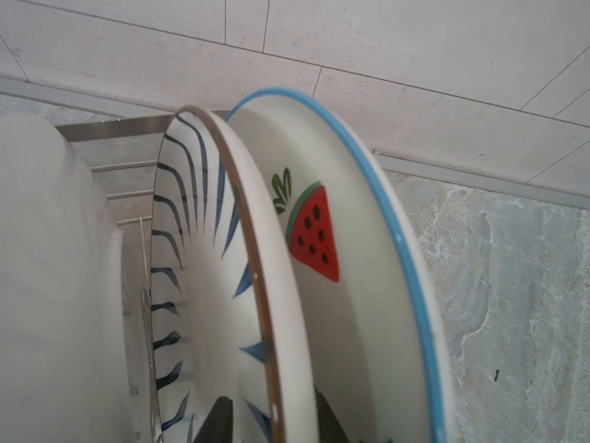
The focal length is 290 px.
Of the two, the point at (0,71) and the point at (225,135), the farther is the point at (0,71).
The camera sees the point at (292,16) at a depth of 26.9 cm.
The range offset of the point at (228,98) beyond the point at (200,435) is 27.0 cm.
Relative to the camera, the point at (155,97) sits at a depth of 33.9 cm.
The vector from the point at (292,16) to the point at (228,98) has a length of 10.8 cm.
